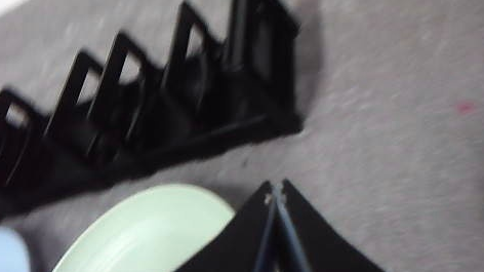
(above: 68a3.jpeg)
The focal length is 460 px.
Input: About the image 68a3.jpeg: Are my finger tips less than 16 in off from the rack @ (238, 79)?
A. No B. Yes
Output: B
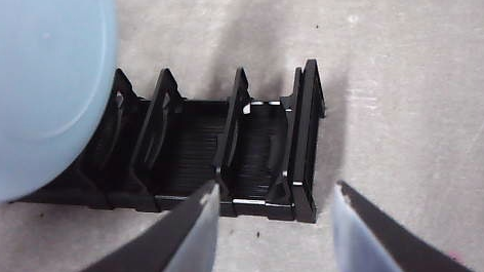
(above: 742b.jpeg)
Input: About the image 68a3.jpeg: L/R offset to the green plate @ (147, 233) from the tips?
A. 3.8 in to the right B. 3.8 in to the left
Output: B
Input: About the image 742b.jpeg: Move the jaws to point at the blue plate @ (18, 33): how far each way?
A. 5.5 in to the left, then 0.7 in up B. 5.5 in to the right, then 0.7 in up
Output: A
